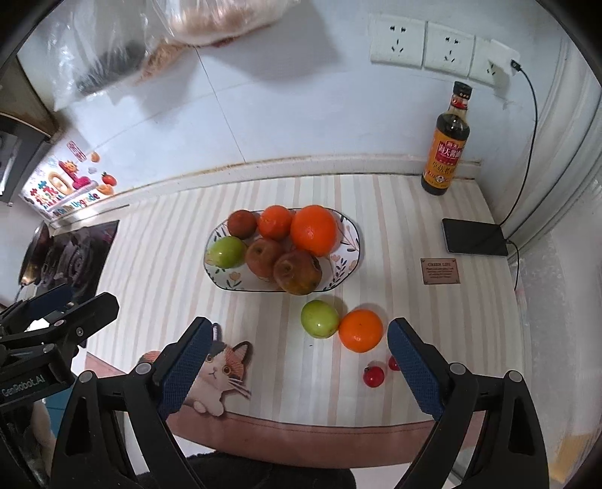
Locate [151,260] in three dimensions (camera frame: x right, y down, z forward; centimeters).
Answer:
(-34.2, 1.1, 46.0)

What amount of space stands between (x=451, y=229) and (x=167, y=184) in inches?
25.93

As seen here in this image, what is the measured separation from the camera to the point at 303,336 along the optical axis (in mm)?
343

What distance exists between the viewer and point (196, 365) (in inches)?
3.44

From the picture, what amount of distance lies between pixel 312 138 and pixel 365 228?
0.200m

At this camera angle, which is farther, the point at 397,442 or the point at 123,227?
the point at 123,227

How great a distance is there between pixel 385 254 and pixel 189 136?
44.9cm

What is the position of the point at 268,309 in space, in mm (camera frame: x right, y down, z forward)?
(-49, 88, 370)

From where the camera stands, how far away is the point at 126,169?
46.4cm

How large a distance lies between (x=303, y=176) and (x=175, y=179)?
32.2 cm

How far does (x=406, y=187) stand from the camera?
17.14 inches

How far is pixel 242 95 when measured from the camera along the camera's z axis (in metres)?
0.324

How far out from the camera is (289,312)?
363mm

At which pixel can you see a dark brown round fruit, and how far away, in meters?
[242,224], 0.390 meters

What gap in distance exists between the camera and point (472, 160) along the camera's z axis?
386 mm

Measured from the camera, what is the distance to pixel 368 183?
0.453m

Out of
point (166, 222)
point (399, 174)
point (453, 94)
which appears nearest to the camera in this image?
point (453, 94)

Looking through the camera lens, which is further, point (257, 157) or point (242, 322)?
point (257, 157)
